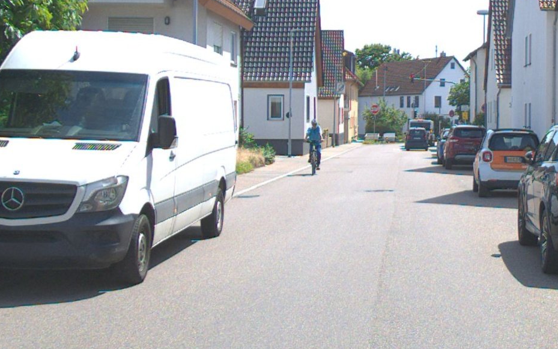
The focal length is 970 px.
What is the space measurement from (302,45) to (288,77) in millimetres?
2336

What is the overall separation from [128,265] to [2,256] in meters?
1.19

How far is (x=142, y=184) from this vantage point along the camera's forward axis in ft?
32.9

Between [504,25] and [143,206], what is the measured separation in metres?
46.1

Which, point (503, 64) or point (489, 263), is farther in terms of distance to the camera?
point (503, 64)

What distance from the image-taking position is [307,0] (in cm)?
5652

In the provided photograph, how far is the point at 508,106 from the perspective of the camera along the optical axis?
51.2 meters

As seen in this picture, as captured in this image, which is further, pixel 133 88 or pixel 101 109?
pixel 101 109

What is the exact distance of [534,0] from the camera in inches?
1499

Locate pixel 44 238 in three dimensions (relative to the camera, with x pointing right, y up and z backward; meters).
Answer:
(-2.16, -0.56, -9.42)

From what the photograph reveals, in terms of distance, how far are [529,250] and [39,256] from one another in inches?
244

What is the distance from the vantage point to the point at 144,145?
33.2ft

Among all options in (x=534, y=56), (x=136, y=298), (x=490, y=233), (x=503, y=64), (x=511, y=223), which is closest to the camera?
(x=136, y=298)

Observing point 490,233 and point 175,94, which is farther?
point 490,233

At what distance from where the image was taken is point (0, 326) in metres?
8.19

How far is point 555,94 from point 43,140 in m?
27.9

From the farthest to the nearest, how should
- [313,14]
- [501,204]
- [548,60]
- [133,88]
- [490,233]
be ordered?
[313,14]
[548,60]
[501,204]
[490,233]
[133,88]

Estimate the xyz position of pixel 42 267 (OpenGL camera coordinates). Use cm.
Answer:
(-217, -81, -936)

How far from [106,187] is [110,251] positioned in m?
0.59

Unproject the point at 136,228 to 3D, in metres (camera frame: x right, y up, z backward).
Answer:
(-1.38, -0.50, -9.76)

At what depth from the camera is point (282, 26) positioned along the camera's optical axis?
55.6 m

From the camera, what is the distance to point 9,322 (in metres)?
8.30

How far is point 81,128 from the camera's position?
403 inches
